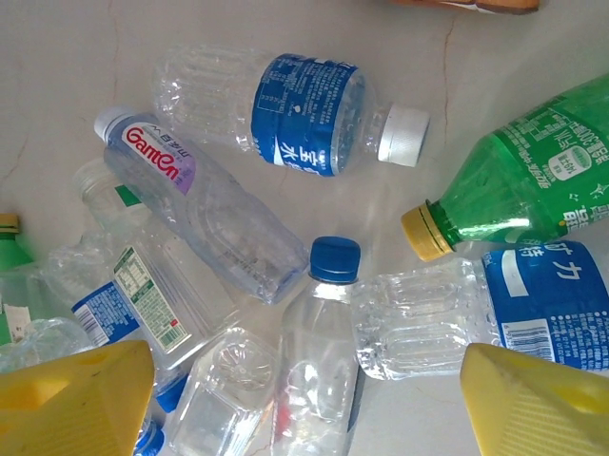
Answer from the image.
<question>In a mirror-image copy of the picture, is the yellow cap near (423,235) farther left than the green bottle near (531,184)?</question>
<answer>No</answer>
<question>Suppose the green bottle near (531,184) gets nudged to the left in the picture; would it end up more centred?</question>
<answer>Yes</answer>
